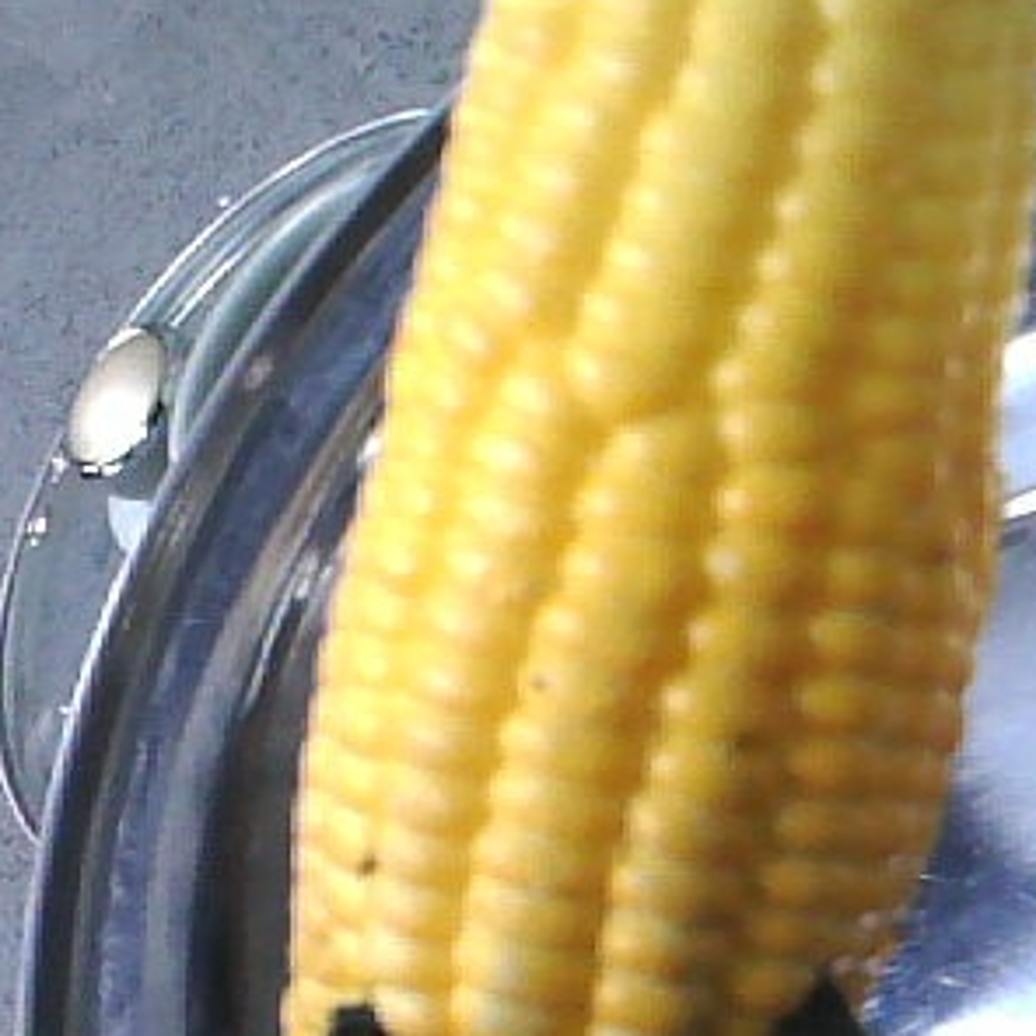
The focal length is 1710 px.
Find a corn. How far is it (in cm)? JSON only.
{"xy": [673, 565], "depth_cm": 9.5}
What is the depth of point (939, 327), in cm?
9.7
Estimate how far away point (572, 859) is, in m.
0.095
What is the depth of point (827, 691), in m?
0.096
